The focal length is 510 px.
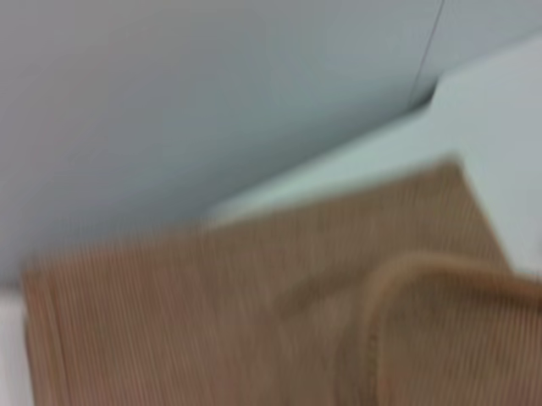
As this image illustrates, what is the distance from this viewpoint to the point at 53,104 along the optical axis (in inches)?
10.08

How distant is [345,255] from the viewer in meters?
0.284

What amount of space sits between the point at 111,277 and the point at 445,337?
0.172m

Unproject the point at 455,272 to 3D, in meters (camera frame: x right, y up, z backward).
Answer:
(0.104, -0.037, -0.285)

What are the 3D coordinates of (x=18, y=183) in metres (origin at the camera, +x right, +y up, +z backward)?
(-0.130, 0.011, -0.274)

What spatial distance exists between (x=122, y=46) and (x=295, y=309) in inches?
6.20

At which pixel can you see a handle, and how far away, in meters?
(399,279), 0.279 meters

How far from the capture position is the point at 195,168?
342mm

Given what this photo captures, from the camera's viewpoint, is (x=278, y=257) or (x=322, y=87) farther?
(x=322, y=87)

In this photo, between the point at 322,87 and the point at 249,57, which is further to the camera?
the point at 322,87

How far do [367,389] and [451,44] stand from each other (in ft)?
1.001

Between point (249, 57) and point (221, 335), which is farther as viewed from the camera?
point (249, 57)

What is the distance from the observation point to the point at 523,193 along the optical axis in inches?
14.18

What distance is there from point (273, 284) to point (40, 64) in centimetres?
15.5

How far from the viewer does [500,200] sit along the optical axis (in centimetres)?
35.6

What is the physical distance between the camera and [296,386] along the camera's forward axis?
24.3 centimetres

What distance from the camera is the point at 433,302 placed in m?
0.275

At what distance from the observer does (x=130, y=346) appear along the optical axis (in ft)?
0.810
